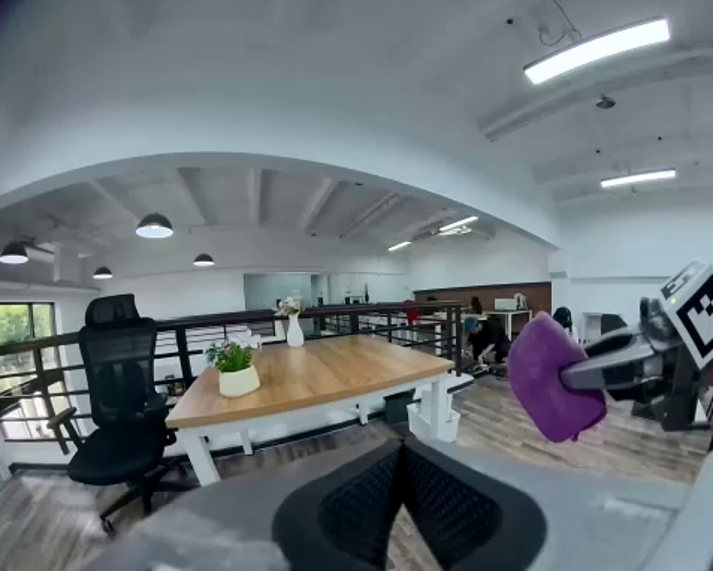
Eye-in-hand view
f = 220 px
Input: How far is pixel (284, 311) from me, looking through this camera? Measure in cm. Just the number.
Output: 134.6
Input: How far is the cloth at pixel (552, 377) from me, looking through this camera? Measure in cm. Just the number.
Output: 18.2
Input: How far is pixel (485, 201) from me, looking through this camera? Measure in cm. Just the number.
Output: 267.1
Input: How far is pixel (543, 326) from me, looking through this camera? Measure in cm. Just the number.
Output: 19.7
